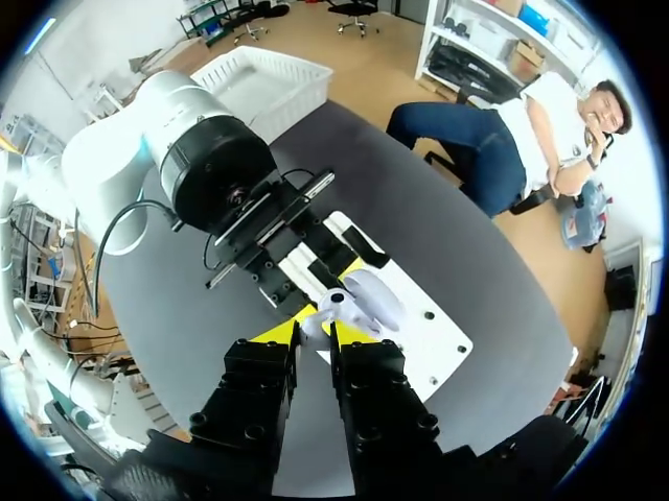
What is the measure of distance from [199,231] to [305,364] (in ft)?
0.89

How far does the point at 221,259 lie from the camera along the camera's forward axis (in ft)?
0.49

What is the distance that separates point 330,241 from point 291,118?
1.006 feet

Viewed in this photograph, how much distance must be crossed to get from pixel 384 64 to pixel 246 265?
84.55 inches

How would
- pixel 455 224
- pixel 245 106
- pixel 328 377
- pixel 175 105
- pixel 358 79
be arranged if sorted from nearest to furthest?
pixel 175 105 → pixel 328 377 → pixel 455 224 → pixel 245 106 → pixel 358 79

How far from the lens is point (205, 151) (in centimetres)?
9.0

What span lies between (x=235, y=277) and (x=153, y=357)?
0.26 meters

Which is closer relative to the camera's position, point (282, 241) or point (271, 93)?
point (282, 241)

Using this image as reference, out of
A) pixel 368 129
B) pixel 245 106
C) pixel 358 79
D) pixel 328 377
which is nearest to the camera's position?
pixel 328 377

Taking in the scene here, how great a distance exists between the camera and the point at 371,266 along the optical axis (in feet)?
0.95

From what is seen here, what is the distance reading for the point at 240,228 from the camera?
0.501 feet

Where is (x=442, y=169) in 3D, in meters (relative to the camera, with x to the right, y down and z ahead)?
(0.716, -0.439, 1.128)

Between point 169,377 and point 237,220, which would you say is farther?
point 169,377

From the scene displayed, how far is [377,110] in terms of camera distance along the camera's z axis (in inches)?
50.56

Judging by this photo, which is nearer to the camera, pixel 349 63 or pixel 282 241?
pixel 282 241

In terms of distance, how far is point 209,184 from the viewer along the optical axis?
4.12 inches

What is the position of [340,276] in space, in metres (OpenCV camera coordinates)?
(0.012, 0.022, 0.149)

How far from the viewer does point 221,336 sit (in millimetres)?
290

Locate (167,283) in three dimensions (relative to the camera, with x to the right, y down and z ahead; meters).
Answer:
(-0.272, 0.071, 0.317)

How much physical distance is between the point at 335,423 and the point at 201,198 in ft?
1.09

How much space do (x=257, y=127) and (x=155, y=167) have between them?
0.29 metres

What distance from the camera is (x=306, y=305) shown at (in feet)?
0.48

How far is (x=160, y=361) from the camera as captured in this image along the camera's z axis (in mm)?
283
